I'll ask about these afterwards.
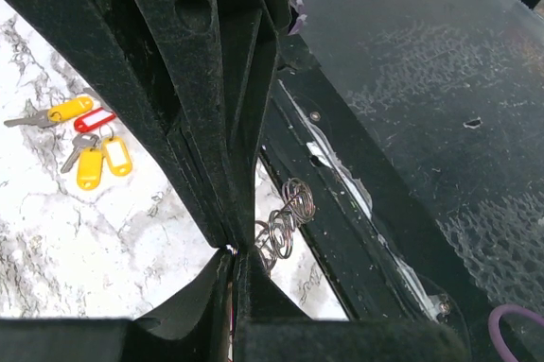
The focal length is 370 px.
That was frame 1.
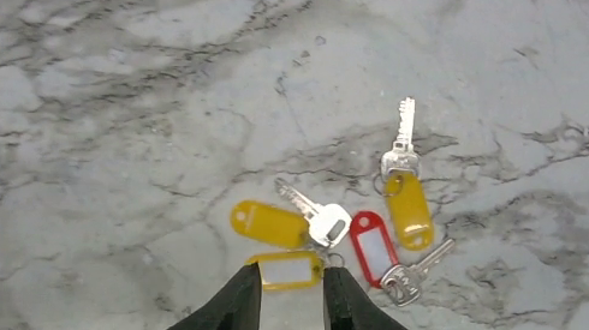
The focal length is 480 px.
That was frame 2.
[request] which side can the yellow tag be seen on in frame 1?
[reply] left
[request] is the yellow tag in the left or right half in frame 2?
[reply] right
